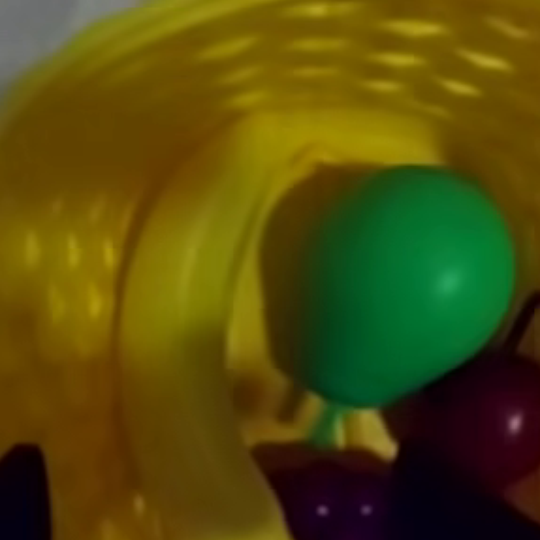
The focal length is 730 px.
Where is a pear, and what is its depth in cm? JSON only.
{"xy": [401, 283], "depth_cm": 21.7}
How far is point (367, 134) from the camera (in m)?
0.246
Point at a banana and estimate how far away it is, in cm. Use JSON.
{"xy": [175, 358], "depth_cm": 24.5}
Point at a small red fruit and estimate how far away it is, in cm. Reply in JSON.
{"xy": [501, 418], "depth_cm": 22.2}
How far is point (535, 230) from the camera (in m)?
0.226
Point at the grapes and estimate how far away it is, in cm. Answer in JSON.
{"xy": [333, 507], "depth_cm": 23.3}
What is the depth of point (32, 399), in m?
0.206
